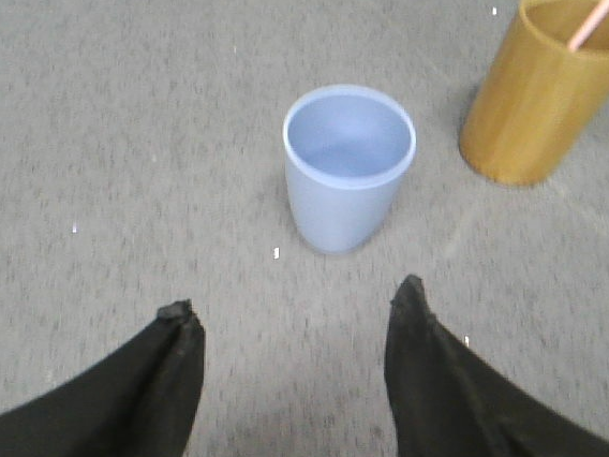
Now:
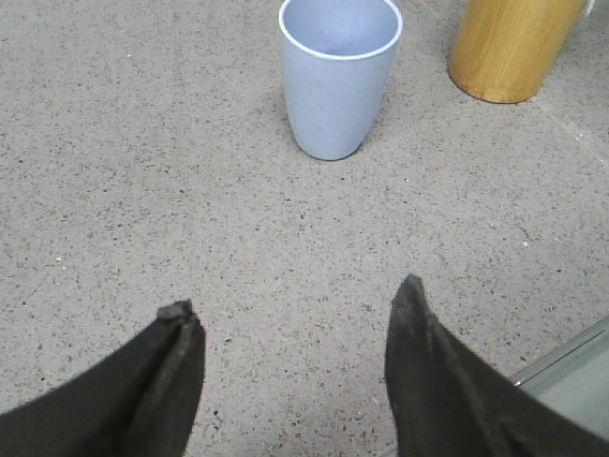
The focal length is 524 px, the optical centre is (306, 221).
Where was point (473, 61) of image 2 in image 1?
[486, 144]
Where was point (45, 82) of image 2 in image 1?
[34, 164]
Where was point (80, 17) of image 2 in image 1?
[72, 86]
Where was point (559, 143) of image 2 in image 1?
[577, 233]
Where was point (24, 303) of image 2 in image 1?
hidden
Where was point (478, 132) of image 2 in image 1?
[492, 220]
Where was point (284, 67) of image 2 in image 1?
[288, 175]
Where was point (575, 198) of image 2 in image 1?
[596, 301]
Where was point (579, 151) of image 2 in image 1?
[599, 243]
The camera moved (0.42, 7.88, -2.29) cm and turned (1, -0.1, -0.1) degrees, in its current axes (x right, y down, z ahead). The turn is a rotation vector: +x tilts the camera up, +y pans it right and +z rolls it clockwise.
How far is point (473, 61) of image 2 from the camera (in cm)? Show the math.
Same point in image 1: (486, 144)
Lens distortion: small
Corrected for the turn = (486, 144) rotated by (-1, 0.1, 0.1) degrees = (487, 154)
Disparity in y = 154 - 61 = 93 px
Pixels from centre = 154 - 221 = -67 px
Depth = (focal length * move down - pixels from centre * move ahead) / disparity = (524 * 7.88 - (-67) * (-2.29)) / 93 = (4129.12 - 153.43) / 93 = 3975.69 / 93 = 42.7 cm
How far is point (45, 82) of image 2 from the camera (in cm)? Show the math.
Same point in image 1: (34, 164)
Lens distortion: small
Corrected for the turn = (34, 164) rotated by (-1, 0.1, 0.1) degrees = (36, 173)
Disparity in y = 173 - 82 = 91 px
Pixels from centre = 173 - 221 = -48 px
Depth = (focal length * move down - pixels from centre * move ahead) / disparity = (524 * 7.88 - (-48) * (-2.29)) / 91 = (4129.12 - 109.92) / 91 = 4019.2 / 91 = 44.2 cm
